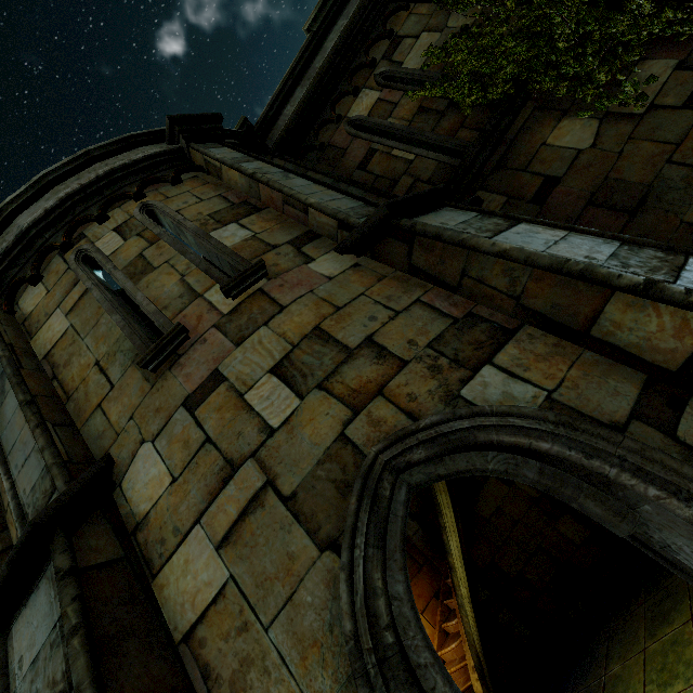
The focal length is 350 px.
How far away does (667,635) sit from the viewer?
19.1 feet

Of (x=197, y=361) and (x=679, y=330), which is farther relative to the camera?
(x=197, y=361)

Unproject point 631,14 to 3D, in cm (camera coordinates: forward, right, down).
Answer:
(416, 343, -399)

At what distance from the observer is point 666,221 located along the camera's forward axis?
357 cm

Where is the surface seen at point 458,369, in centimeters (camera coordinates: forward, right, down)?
(253, 82, 17)

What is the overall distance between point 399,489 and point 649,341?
1.88m

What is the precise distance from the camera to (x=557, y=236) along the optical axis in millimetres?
2799

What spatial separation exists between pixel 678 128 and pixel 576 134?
37.5 inches

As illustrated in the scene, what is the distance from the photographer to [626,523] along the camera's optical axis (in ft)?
6.40

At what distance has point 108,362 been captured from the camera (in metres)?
3.53

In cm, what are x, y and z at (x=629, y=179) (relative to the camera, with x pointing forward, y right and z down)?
(385, 315, -186)

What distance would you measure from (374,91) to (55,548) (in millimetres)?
7345

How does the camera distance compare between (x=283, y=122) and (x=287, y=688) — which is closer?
(x=287, y=688)

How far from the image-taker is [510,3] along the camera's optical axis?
198 inches

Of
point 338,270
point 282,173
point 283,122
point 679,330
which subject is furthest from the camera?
point 283,122

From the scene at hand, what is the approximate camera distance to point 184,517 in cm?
252

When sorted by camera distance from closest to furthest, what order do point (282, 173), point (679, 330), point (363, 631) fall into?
point (363, 631) < point (679, 330) < point (282, 173)

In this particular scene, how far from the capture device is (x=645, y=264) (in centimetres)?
233

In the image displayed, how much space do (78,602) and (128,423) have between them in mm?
1467

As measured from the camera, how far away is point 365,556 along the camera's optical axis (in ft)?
6.36

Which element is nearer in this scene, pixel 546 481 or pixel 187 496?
pixel 546 481

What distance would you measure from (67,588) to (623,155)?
247 inches

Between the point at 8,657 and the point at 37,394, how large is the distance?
2.16m
